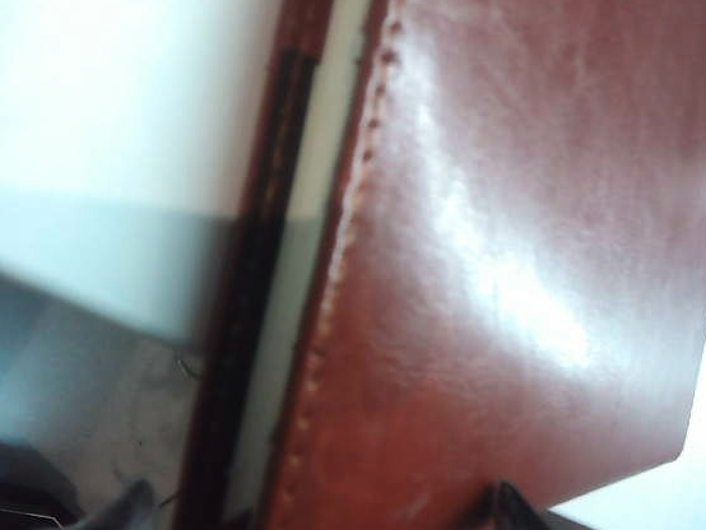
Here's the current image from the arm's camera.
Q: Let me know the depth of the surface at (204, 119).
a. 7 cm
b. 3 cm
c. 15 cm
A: a. 7 cm
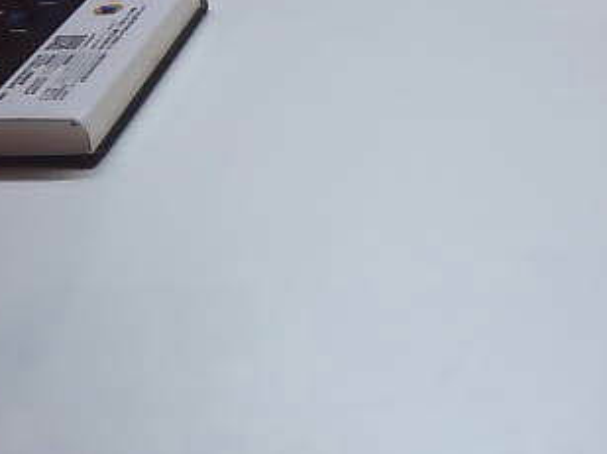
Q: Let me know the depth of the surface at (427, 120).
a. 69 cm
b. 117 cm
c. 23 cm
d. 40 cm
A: d. 40 cm
